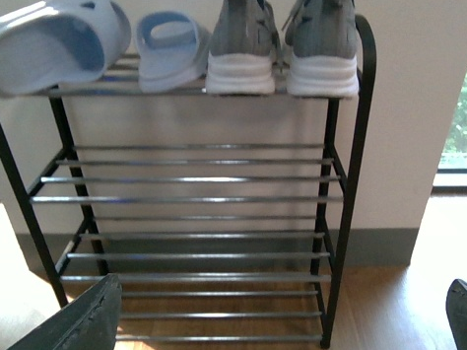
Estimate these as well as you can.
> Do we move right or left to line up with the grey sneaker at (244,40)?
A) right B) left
B)
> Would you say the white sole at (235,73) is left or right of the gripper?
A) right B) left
B)
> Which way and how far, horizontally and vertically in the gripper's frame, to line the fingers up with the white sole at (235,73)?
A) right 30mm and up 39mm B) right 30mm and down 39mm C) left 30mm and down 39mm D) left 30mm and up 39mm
C)
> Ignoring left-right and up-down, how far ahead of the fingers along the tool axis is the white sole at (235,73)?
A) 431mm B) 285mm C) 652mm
A)
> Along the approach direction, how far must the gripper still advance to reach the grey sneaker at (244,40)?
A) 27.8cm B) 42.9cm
B)
